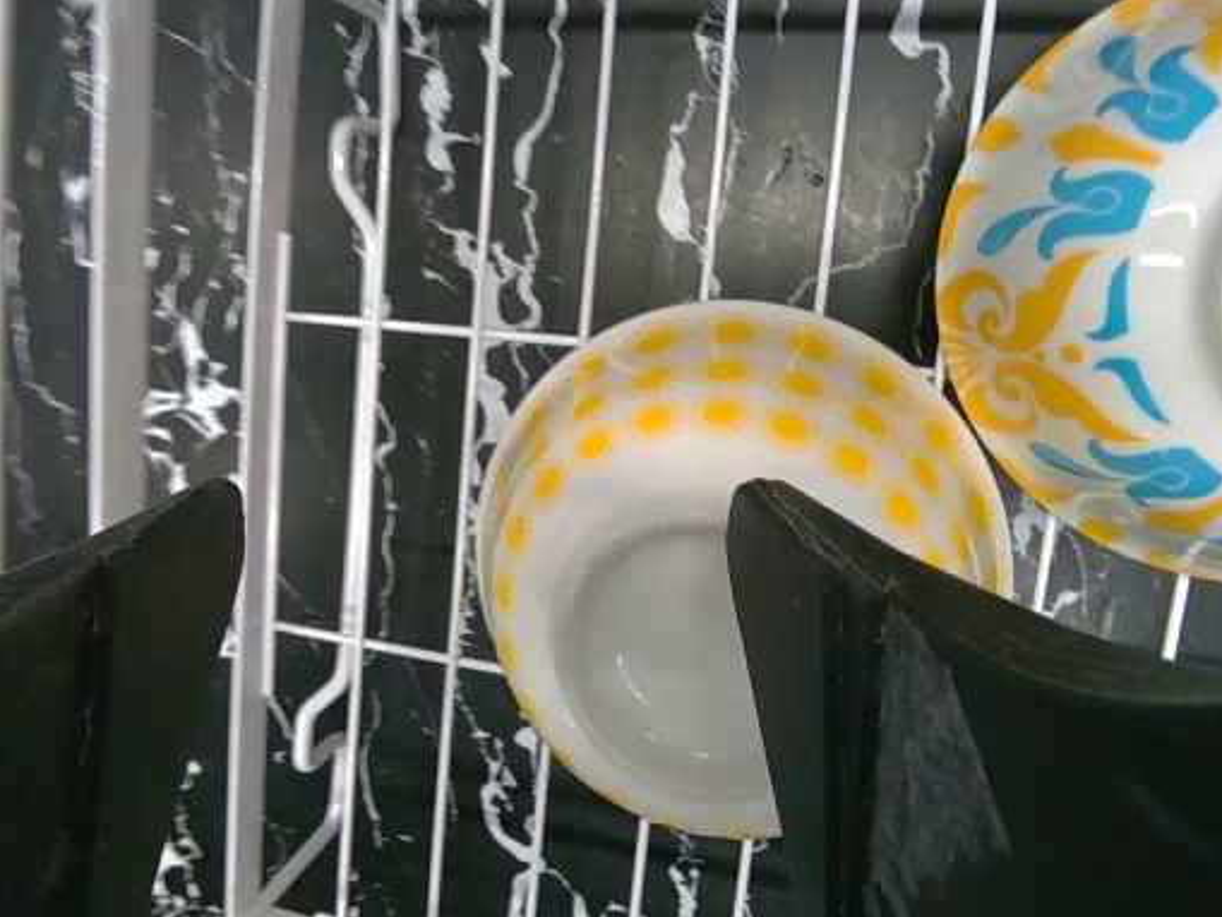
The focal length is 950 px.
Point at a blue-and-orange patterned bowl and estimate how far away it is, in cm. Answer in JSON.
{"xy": [1136, 289], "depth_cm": 14.9}
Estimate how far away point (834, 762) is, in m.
0.103
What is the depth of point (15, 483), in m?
0.327
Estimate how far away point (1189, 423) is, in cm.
14.9
